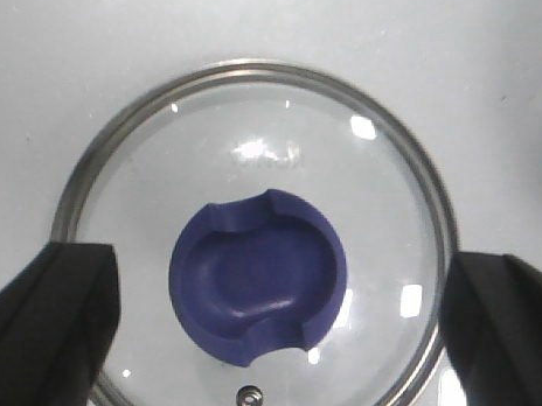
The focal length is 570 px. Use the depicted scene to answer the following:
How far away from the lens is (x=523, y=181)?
0.26m

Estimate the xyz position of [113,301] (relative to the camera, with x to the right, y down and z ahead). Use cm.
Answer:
(-2.8, 1.7, 10.4)

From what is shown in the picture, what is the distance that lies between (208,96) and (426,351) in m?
0.15

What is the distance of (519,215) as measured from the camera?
10.15 inches

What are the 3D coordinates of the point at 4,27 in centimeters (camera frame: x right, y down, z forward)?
(-11.9, -7.9, 25.4)

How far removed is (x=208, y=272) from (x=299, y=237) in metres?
0.03

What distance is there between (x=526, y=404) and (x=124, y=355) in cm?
20.5

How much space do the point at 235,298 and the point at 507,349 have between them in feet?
0.42

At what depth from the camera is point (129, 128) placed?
253 millimetres

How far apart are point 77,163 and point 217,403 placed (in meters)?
0.12

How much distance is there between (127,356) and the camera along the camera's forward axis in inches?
9.99

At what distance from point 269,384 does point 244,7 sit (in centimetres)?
16.8

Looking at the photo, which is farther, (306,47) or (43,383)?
(306,47)

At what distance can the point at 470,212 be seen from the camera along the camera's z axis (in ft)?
0.85

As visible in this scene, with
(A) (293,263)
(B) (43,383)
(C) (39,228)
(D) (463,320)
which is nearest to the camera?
(B) (43,383)

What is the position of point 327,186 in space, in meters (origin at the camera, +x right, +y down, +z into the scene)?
(0.025, -0.008, 0.257)

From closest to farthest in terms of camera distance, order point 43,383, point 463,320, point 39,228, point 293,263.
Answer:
point 43,383 < point 463,320 < point 293,263 < point 39,228

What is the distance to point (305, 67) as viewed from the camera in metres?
0.26

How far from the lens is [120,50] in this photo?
0.838 feet

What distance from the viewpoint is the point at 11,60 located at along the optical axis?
0.834 feet

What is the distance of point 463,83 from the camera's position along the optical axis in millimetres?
258

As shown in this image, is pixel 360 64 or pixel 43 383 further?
pixel 360 64
